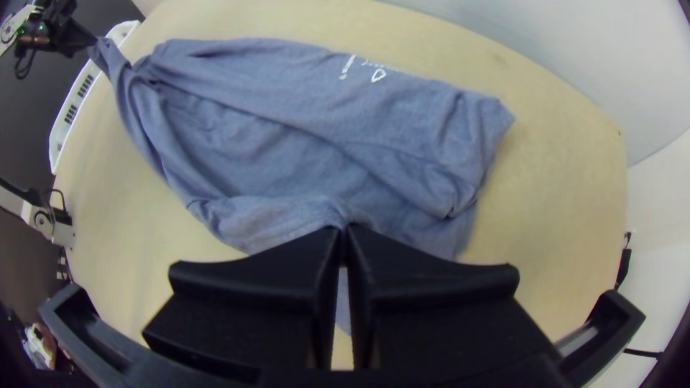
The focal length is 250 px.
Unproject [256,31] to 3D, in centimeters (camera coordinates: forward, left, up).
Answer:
(34.1, 14.5, 21.7)

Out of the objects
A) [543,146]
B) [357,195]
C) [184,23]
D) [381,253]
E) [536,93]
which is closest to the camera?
[381,253]

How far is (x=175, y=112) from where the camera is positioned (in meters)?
0.275

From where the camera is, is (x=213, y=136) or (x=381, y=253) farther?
(x=213, y=136)

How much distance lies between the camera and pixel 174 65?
11.74 inches

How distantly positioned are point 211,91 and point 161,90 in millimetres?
131

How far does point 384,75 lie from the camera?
251 millimetres

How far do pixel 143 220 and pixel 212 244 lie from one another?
13.7 centimetres

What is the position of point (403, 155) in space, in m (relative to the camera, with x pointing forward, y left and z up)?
(0.211, -0.050, 0.008)

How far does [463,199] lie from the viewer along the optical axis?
0.190 metres

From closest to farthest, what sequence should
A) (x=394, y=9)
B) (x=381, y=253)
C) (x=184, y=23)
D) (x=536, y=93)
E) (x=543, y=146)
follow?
(x=381, y=253) < (x=543, y=146) < (x=536, y=93) < (x=394, y=9) < (x=184, y=23)

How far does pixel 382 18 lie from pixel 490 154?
10.01 inches

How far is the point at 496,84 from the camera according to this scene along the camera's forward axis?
270mm

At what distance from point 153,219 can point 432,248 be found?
0.337m

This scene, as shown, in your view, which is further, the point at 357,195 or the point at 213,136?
the point at 213,136

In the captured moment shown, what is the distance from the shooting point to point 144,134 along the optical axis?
0.856ft

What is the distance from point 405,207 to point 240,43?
312mm

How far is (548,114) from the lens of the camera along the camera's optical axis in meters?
0.249

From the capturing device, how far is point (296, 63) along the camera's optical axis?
0.944 ft

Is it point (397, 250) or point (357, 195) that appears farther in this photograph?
point (357, 195)

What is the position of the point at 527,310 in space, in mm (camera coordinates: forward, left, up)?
(179, -200, -160)

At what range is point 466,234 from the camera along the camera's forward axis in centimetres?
20.3

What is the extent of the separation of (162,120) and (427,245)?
0.339 metres
